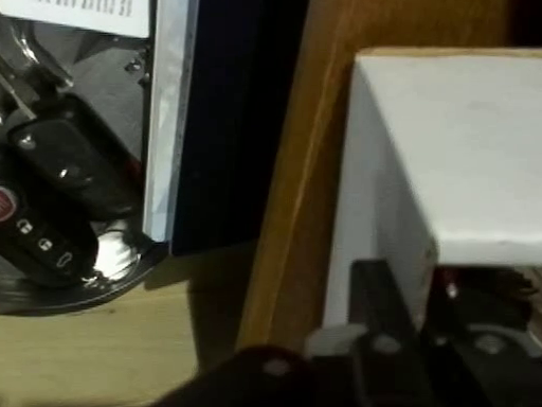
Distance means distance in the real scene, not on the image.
<question>Measure point (239, 112) to point (96, 342), straight line. Use a full sentence.</question>
<answer>Going straight from point (239, 112) to point (96, 342) covers 12.0 cm.</answer>
<question>Measure point (41, 304) to point (345, 151), straight line. Use a full sentence.</question>
<answer>Going straight from point (41, 304) to point (345, 151) covers 17.0 cm.</answer>
<question>Measure point (331, 220) to point (371, 24), straight line. Use a full sentence.</question>
<answer>Going straight from point (331, 220) to point (371, 24) covers 5.7 cm.</answer>
<question>Check: point (331, 220) nearer than 10 cm to camera?</question>
<answer>no</answer>
<question>From where the camera stands, is point (371, 24) or point (110, 337) closer? Use a full sentence.</question>
<answer>Of point (371, 24) and point (110, 337), nearest the camera position is point (371, 24).</answer>
<question>How far off is point (239, 112) from whoever took this picture? Use a full sentence.</question>
<answer>The camera is separated from point (239, 112) by 27.7 cm.</answer>
<question>i need the depth for point (345, 151)
Use a full sentence.</question>
<answer>The distance between the lens and point (345, 151) is 20.9 cm.</answer>
<question>Depth estimate for point (41, 304), please. Use a full sentence.</question>
<answer>The z-distance from the camera to point (41, 304) is 32.0 cm.</answer>
